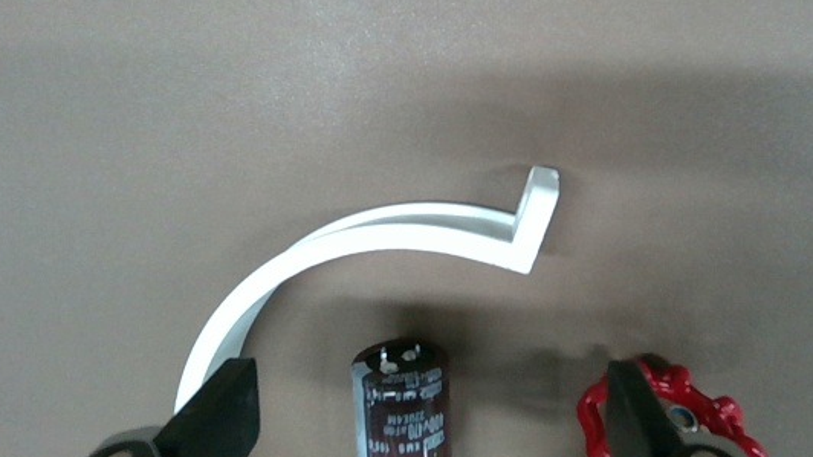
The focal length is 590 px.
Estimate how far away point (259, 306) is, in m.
0.194
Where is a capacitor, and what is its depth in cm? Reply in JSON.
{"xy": [402, 428], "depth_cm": 17.2}
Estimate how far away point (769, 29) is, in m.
0.172
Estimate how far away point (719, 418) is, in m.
0.166
